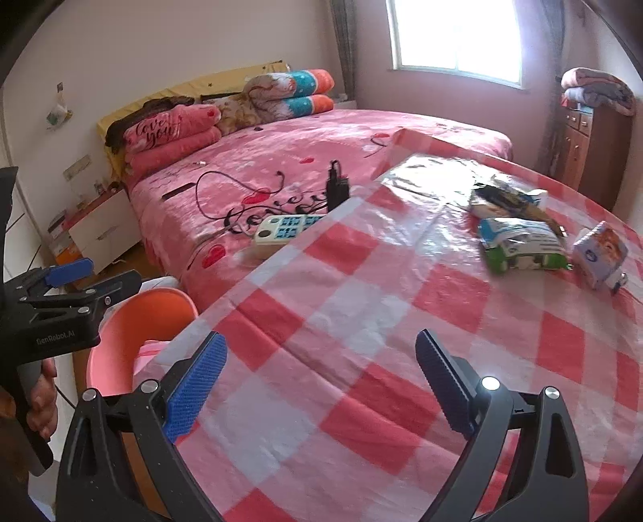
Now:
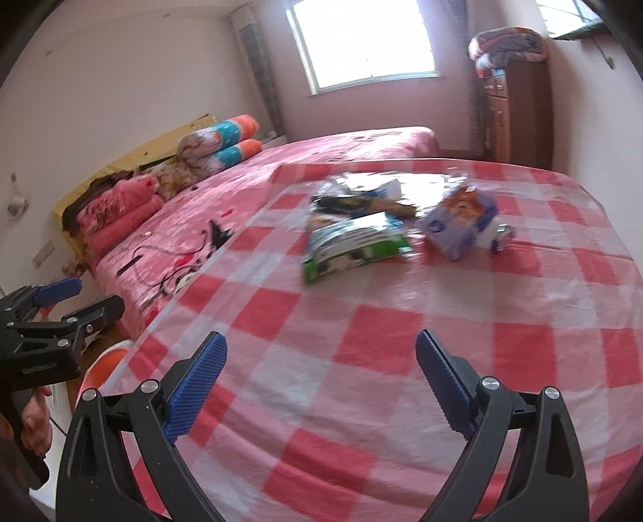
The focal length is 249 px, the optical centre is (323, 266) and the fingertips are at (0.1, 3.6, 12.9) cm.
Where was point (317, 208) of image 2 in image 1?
[477, 192]
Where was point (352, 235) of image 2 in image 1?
[537, 238]
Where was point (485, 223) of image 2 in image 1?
[617, 267]
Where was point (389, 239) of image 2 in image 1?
[561, 253]
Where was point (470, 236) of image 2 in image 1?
[608, 274]
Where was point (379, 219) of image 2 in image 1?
[547, 229]
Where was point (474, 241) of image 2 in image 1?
[606, 278]
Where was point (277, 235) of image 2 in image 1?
[431, 205]
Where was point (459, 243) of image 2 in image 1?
[603, 277]
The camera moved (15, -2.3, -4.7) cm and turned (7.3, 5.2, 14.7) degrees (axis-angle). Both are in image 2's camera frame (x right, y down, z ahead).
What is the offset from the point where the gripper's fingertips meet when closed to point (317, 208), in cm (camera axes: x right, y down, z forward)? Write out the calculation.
Match in image 1: (477, 192)
Lens distortion: too large to triangulate
Depth ≈ 33.3 cm
Right of the camera ≈ -0.9 cm
Down from the camera ≈ -7.9 cm
Offset = (right, down, depth) − fingertips = (-0.9, -7.9, 33.3) − (0.1, 3.6, 12.9) = (-1.0, -11.5, 20.4) cm
Between the fingers? no
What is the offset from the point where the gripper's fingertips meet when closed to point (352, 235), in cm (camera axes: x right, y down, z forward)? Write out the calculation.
Match in image 1: (537, 238)
Lens distortion: too large to triangulate
Depth ≈ 23.9 cm
Right of the camera = (x − centre x) × depth ÷ focal length = (352 − 323) × 23.9 ÷ 249 = 2.8 cm
Down from the camera = (y − centre y) × depth ÷ focal length = (235 − 266) × 23.9 ÷ 249 = -3.0 cm
Offset = (right, down, depth) − fingertips = (2.8, -3.0, 23.9) − (0.1, 3.6, 12.9) = (2.7, -6.6, 11.0) cm
Between the fingers? no
